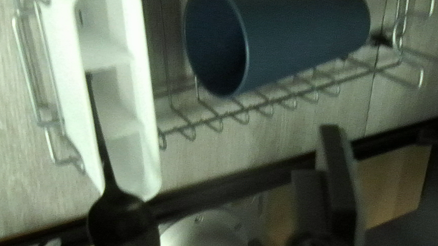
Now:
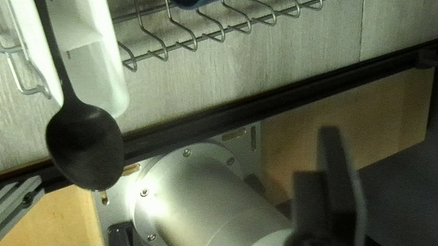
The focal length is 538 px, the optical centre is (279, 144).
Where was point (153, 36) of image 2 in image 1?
[178, 113]
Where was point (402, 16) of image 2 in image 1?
[406, 97]
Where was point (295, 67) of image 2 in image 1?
[305, 141]
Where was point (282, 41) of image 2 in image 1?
[296, 118]
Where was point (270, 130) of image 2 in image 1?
[276, 198]
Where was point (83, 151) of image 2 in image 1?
[125, 244]
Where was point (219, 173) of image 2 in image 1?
[226, 239]
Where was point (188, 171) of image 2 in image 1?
[197, 236]
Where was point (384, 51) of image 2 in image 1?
[387, 128]
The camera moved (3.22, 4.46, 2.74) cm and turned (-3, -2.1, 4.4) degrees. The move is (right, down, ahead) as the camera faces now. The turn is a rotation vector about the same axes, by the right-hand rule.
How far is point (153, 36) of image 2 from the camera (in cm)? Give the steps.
In image 1: (178, 113)
Lens distortion: small
With the camera's turn undone = (178, 113) rotated by (3, 2.1, -4.4) degrees = (195, 92)
Parallax in y = 92 - 36 = 56 px
Pixels from centre = 92 - 144 = -52 px
Depth = (focal length · move down - pixels from centre · move ahead) / parallax = (538 · 4.46 - (-52) · 2.74) / 56 = (2399.48 - (-142.48)) / 56 = 2541.96 / 56 = 45.4 cm
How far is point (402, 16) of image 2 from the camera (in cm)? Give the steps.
In image 1: (406, 97)
Lens distortion: small
With the camera's turn undone = (406, 97) rotated by (3, 2.1, -4.4) degrees = (423, 57)
Parallax in y = 57 - 16 = 41 px
Pixels from centre = 57 - 144 = -87 px
Depth = (focal length · move down - pixels from centre · move ahead) / parallax = (538 · 4.46 - (-87) · 2.74) / 41 = (2399.48 - (-238.38)) / 41 = 2637.86 / 41 = 64.3 cm
